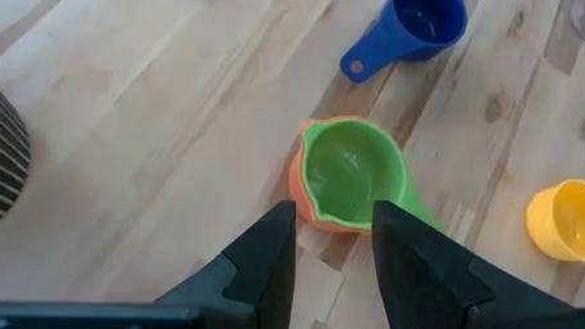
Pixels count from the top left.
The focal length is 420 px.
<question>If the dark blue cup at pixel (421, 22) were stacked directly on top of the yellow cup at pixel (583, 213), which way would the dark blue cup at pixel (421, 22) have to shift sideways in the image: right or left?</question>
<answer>Right.</answer>
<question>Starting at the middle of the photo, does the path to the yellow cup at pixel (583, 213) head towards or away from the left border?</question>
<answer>Away from.</answer>
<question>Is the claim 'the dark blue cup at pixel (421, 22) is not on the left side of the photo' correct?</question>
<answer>Yes.</answer>
